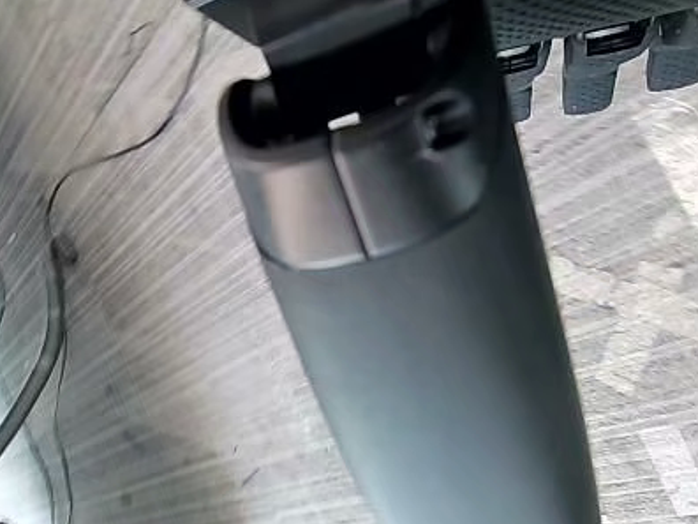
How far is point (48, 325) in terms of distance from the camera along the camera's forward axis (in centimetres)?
100.5

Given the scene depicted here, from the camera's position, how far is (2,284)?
3.412ft

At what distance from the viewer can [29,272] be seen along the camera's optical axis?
100.1 centimetres

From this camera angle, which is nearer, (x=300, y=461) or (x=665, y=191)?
(x=665, y=191)

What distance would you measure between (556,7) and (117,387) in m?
1.028

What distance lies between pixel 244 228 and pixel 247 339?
0.174 meters

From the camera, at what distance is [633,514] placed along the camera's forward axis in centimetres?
59.0

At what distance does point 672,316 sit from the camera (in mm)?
542

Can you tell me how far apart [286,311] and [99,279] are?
970mm

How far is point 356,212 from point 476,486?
0.118 ft

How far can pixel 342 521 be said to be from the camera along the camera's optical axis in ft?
2.630

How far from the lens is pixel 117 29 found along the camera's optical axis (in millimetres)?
826

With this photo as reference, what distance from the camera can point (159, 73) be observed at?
31.78 inches

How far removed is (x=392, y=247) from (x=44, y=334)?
3.721 feet

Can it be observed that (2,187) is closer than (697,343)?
No

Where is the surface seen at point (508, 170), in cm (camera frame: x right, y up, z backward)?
(1.6, 0.9, -5.4)

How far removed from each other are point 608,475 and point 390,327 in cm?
65.4

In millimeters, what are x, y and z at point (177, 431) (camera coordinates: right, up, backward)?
(-300, -296, -913)

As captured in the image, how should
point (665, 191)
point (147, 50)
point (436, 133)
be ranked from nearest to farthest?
point (436, 133)
point (665, 191)
point (147, 50)

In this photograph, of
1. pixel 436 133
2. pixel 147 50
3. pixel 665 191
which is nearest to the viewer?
pixel 436 133

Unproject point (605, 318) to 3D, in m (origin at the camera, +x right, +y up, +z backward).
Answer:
(0.271, -0.060, -0.566)

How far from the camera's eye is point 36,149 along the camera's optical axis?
0.940m

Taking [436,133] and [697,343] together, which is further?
[697,343]
